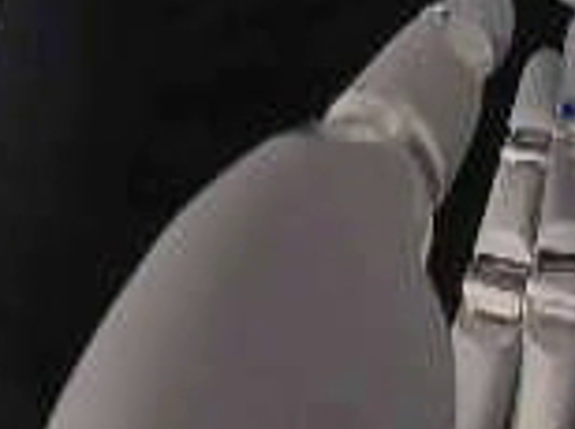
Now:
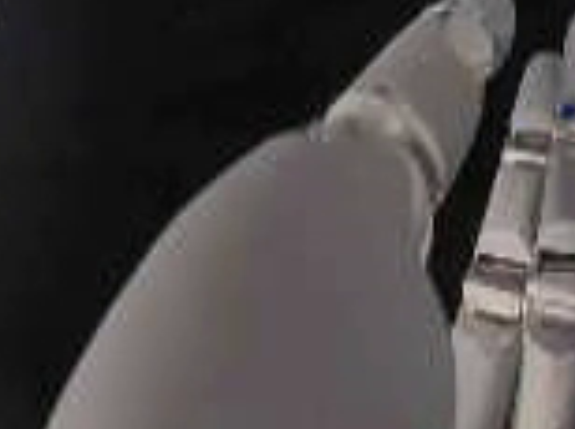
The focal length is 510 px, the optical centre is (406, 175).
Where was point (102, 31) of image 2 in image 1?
[103, 27]
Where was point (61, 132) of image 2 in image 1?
[61, 126]
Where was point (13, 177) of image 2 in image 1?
[12, 170]
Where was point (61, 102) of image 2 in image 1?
[61, 97]
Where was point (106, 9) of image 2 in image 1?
[107, 4]
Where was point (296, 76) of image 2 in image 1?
[296, 75]
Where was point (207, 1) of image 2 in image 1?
out of view
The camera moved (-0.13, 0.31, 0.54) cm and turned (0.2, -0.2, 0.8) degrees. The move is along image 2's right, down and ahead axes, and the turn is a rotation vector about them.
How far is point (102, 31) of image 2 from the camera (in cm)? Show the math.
Same point in image 1: (103, 27)
Lens distortion: too large to triangulate
Depth by eye ≈ 98.2 cm
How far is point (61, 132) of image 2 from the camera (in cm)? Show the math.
Same point in image 1: (61, 126)
Lens distortion: too large to triangulate
Depth by eye ≈ 90.6 cm
